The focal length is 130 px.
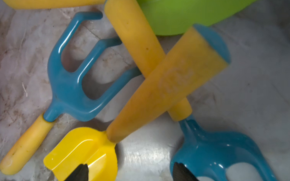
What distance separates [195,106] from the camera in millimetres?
116

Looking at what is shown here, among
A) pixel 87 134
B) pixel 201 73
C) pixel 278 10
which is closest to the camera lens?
pixel 201 73

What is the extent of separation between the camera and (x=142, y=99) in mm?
82

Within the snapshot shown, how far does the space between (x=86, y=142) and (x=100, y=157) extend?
0.071 ft

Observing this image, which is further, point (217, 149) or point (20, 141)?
point (20, 141)

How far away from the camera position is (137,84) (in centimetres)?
12.4

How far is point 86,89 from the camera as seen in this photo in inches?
5.30

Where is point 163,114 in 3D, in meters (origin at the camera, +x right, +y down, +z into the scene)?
(0.016, 0.021, 0.122)

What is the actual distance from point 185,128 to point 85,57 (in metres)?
0.12

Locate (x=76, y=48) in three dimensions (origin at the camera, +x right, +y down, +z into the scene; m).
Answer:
(-0.073, -0.041, 0.132)

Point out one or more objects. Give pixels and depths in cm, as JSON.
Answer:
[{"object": "blue forked rake", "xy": [215, 151], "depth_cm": 11.1}]

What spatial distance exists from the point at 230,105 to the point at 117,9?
113 millimetres

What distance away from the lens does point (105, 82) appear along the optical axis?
0.13 metres

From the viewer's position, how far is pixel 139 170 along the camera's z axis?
5.16 inches

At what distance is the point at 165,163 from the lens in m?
0.13

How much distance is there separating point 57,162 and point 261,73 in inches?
8.36

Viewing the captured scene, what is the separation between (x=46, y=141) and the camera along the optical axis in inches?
5.94

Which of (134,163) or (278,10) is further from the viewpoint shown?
(134,163)
